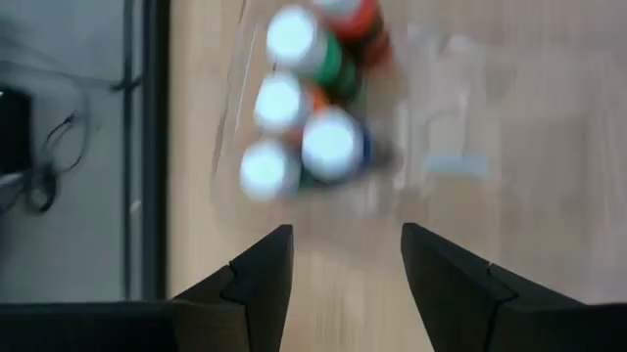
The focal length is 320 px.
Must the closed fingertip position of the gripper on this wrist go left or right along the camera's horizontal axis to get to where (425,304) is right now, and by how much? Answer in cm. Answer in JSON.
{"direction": "right", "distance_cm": 2.0}

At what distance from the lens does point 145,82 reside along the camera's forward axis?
30.6 cm

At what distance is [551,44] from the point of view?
0.639ft

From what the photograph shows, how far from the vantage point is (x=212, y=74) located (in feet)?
0.951

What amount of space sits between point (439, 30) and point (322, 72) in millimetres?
106

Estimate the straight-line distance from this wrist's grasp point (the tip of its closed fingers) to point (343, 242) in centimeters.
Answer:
14.1

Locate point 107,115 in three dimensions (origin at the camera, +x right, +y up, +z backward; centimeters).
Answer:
(-96.6, 29.5, -145.5)

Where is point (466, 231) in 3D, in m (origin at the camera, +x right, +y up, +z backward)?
(0.102, -0.035, -0.214)

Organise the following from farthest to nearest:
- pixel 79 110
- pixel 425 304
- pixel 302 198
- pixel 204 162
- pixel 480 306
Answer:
pixel 79 110 → pixel 204 162 → pixel 302 198 → pixel 425 304 → pixel 480 306

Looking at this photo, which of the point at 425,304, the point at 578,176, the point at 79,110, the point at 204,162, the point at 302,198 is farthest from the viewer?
the point at 79,110

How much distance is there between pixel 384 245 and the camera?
0.771 feet

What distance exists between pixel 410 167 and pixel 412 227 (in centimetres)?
13.3

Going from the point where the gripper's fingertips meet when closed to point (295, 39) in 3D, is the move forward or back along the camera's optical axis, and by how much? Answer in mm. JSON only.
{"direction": "forward", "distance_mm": 37}

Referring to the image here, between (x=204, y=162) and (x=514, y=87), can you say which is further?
(x=204, y=162)

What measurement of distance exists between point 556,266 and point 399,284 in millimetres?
99

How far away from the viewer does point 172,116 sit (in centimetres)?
30.9

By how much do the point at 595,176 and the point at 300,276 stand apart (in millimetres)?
211

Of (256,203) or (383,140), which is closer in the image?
(383,140)

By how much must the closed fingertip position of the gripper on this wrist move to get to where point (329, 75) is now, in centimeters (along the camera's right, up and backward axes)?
(-0.3, 7.7, -6.6)

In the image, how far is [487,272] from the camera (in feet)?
0.229

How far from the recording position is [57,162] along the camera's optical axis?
5.237ft

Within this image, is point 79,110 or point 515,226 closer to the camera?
point 515,226

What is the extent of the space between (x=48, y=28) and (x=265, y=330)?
219.7 cm

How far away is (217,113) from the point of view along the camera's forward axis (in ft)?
0.948

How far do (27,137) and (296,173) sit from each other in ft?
7.100

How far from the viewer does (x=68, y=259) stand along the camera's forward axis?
5.169 ft

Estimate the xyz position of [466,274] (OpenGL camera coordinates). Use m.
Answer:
(0.033, -0.021, -0.069)
